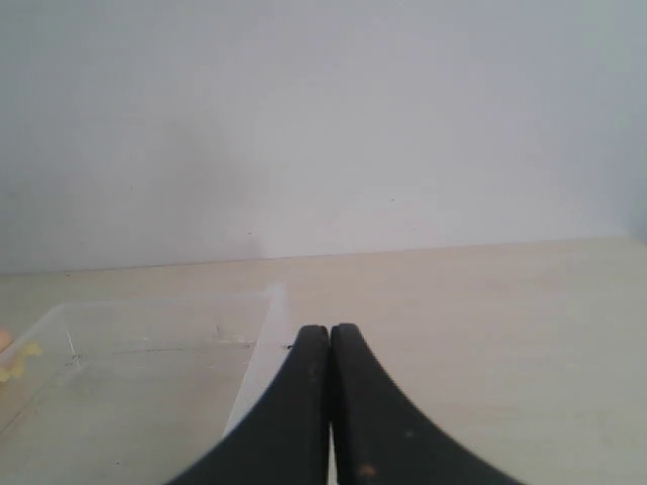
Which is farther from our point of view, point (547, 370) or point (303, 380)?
point (547, 370)

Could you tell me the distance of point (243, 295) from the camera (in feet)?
1.651

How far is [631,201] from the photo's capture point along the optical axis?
689mm

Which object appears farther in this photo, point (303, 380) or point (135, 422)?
point (135, 422)

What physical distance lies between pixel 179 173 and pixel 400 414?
0.645 meters

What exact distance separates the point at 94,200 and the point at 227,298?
31.7 cm

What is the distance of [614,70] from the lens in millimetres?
616

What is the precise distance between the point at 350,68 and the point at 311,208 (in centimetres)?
19.6

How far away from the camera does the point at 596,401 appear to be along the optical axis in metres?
0.418

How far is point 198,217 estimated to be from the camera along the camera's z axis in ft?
2.325

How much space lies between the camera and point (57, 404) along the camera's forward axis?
45.7cm

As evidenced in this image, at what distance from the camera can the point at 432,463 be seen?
64mm

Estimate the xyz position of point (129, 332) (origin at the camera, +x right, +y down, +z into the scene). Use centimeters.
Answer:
(-20.0, 11.4, 52.1)

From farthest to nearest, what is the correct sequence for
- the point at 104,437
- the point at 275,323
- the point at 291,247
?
the point at 291,247, the point at 275,323, the point at 104,437

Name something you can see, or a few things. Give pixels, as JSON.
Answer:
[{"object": "clear box", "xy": [252, 369]}]

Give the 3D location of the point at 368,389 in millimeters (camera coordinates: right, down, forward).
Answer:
(8, 29, 86)

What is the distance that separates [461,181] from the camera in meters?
0.679

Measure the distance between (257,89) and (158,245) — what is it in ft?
0.896
